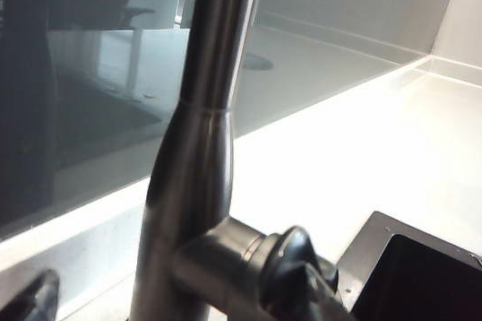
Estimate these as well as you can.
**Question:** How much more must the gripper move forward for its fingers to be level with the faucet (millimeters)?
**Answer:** The faucet: 60 mm.

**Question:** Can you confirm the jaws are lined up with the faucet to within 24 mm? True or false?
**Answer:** false

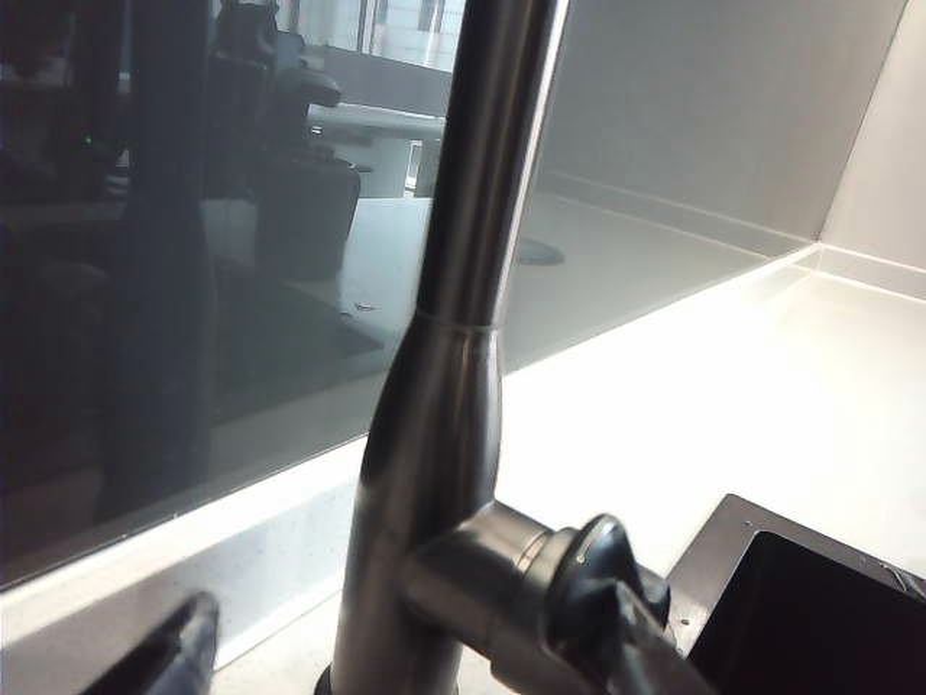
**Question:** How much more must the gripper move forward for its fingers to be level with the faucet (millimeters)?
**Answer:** The faucet: 60 mm.

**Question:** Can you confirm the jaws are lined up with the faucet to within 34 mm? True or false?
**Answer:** false

